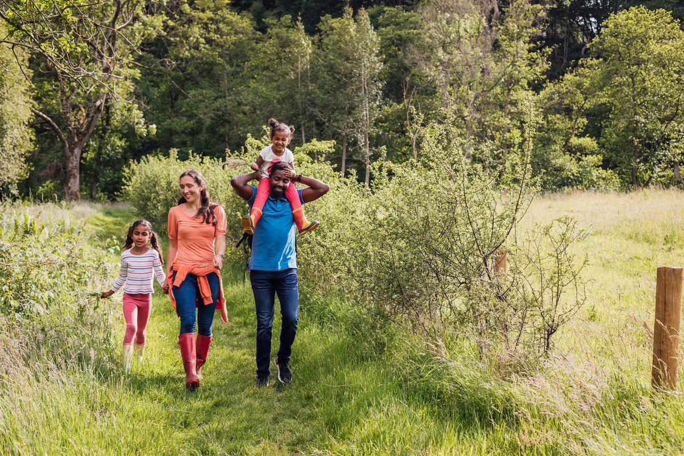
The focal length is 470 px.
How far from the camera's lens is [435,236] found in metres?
4.70

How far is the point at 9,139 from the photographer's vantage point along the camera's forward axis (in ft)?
75.7

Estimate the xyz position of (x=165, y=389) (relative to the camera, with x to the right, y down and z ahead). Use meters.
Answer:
(-1.71, 1.56, 4.53)

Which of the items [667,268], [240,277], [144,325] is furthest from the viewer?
[240,277]

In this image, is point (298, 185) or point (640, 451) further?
point (298, 185)

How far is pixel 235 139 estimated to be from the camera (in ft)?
141

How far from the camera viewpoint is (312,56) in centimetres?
3988

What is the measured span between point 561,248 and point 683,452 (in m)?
1.81

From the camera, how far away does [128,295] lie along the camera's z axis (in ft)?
17.0

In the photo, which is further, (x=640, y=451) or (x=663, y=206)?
(x=663, y=206)

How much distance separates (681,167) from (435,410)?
1396 inches

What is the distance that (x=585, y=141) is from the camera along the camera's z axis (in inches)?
1294

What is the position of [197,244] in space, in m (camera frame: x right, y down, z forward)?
(-1.48, 0.17, 4.79)

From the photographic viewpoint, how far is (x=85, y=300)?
575cm

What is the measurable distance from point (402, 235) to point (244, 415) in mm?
2340

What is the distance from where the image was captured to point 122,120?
18.5m

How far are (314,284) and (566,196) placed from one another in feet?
57.3

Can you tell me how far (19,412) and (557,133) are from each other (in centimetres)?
3751

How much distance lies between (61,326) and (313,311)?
123 inches

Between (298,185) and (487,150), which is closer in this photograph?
(487,150)

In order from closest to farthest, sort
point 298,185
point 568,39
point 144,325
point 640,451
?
point 640,451 < point 144,325 < point 298,185 < point 568,39

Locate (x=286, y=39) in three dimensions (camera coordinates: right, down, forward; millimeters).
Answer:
(-5216, -17682, 43906)

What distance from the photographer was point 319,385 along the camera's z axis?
4.55 meters
